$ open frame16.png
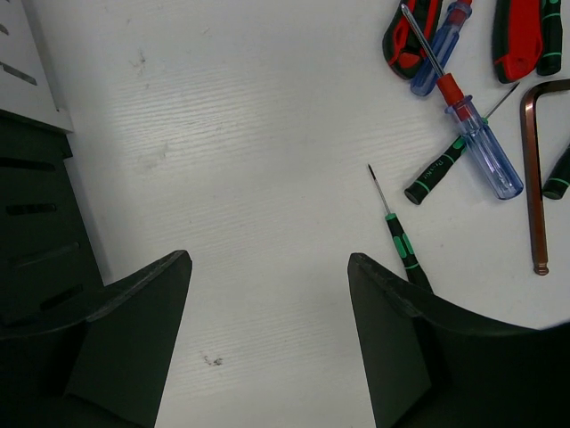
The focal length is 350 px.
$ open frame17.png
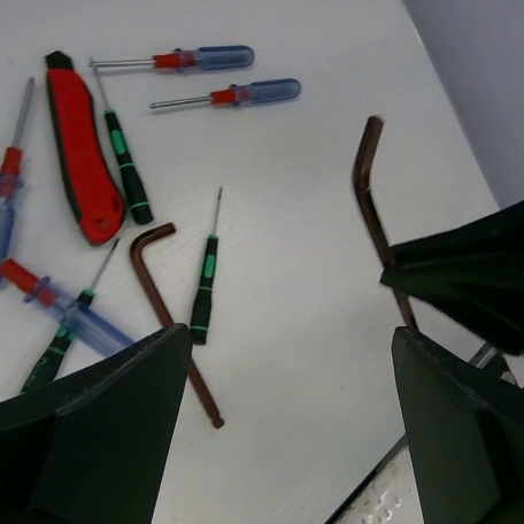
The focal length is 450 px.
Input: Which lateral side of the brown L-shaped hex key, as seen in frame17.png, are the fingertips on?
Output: right
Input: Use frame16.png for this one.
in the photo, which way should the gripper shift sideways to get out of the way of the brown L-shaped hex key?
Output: left
